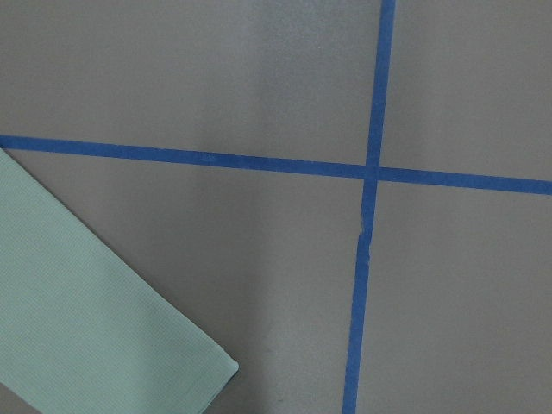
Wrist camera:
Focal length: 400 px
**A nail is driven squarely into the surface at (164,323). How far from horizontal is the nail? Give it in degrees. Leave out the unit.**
85

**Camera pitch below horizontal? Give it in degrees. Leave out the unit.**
87

